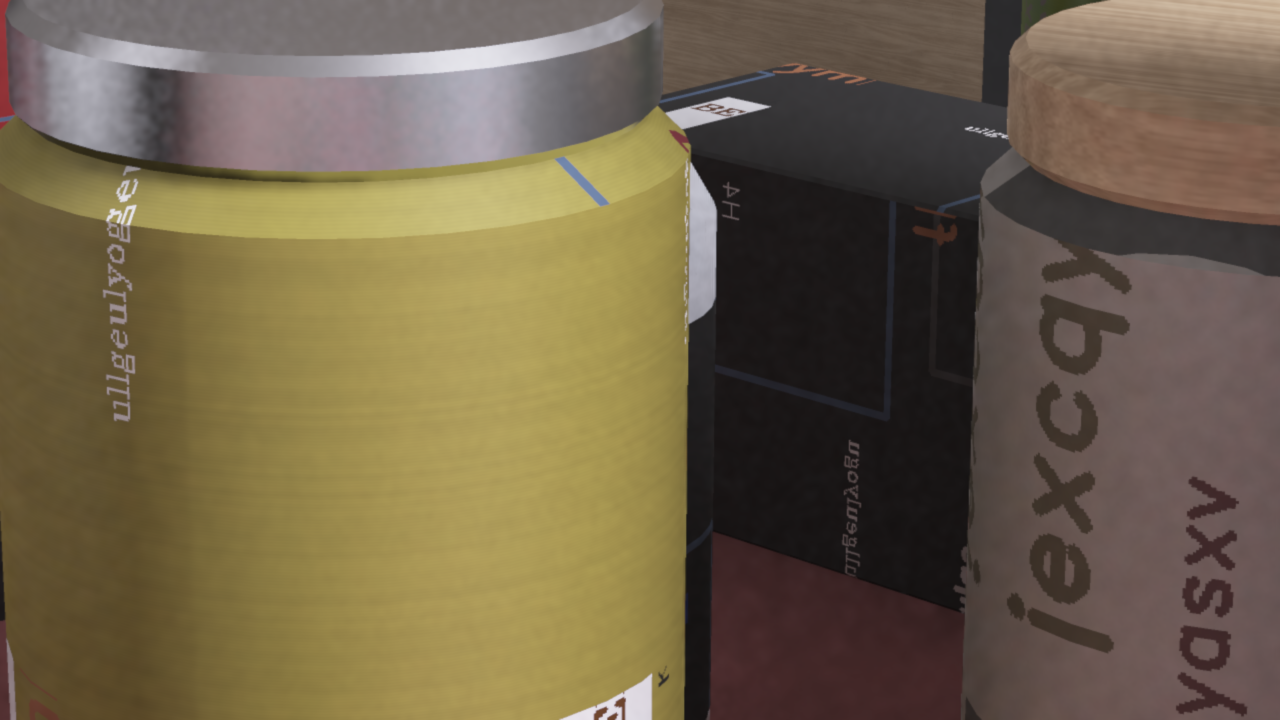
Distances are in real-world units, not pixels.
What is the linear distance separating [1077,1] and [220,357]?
174 millimetres

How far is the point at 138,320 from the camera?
418mm

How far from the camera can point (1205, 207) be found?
0.445 meters

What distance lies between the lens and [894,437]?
2.156 ft

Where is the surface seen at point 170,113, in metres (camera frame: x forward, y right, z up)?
(0.413, -0.054, 0.028)

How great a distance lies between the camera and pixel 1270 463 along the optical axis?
1.471 ft

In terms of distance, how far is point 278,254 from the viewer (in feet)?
1.349

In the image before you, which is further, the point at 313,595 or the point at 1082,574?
the point at 1082,574

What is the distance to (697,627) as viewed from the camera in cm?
56.1

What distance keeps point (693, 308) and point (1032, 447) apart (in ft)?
0.291

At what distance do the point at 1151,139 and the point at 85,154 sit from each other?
0.130m

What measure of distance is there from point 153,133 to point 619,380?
0.209ft

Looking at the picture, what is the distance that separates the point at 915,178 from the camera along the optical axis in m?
0.657

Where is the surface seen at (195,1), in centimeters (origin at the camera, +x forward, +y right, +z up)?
(43.7, -5.4, 4.3)

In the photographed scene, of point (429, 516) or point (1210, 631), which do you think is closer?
point (429, 516)

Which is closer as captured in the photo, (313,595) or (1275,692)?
(313,595)

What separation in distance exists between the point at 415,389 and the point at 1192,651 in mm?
110

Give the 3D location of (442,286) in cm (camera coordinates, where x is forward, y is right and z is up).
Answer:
(41.5, -2.3, 0.8)

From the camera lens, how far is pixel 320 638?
425 millimetres

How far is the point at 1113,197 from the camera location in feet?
1.488

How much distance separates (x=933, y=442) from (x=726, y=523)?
57 millimetres
